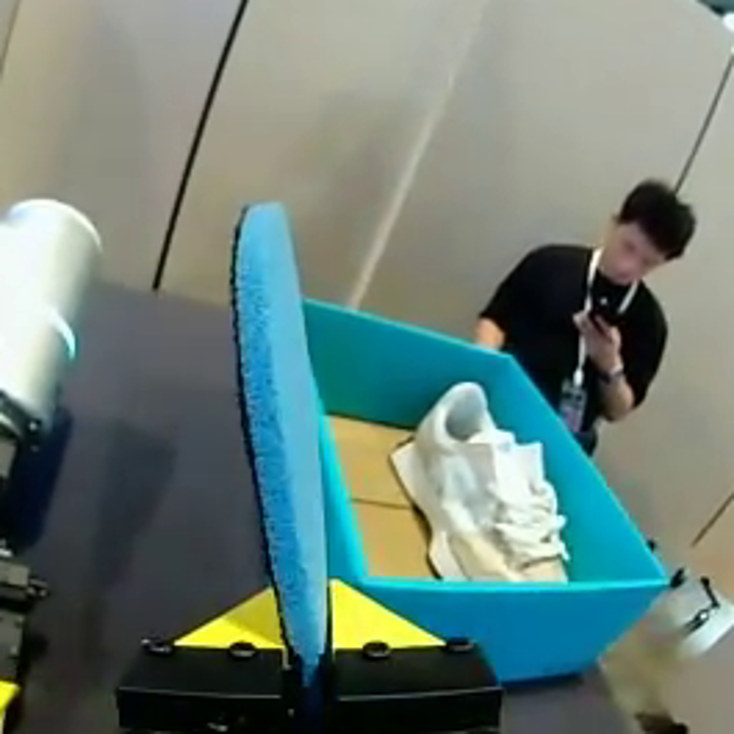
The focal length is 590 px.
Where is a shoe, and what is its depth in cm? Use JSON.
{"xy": [480, 486], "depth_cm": 52.6}
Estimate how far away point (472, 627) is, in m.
0.363
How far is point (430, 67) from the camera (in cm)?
150.6
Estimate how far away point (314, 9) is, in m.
1.305
